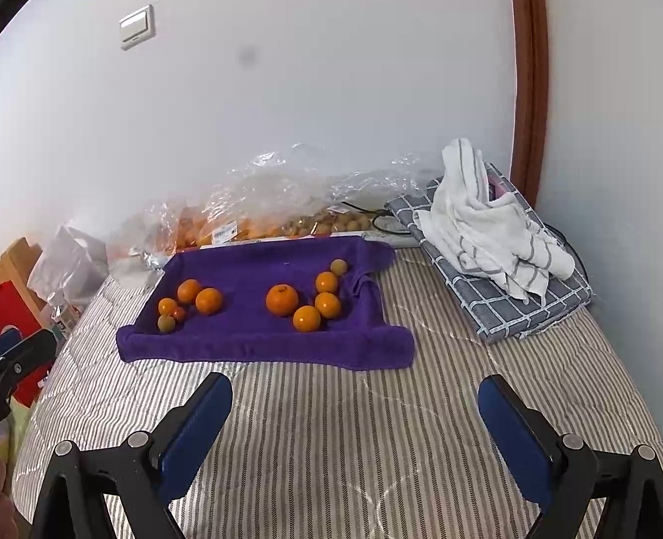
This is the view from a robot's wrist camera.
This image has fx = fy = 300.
From the lens, the small brownish fruit near (338, 266) is about 44.3 cm away.
The range from the camera to the surface at (591, 160) is 36.1 cm.
The camera sees the checked cloth near (493, 306) at a depth of 33.4 cm.
Of the purple towel near (251, 344) and the surface at (271, 296), the more remote from the camera is the surface at (271, 296).
